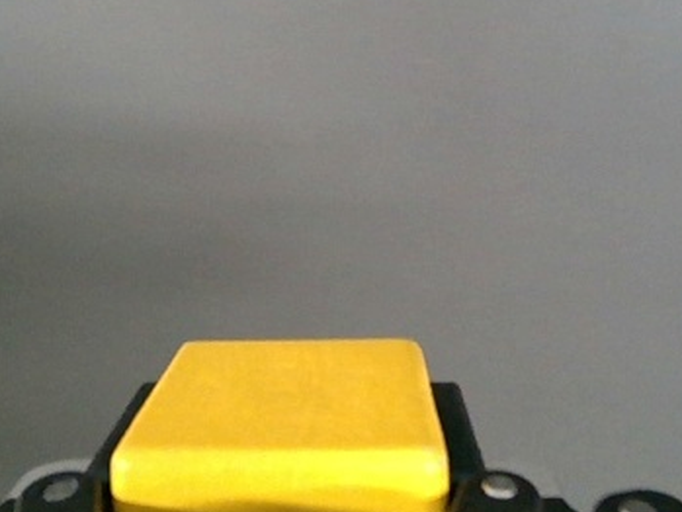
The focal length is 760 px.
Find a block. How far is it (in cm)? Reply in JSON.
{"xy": [282, 469], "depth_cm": 10.7}
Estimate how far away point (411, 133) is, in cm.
51.1
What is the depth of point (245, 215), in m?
0.542
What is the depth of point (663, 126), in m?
0.489
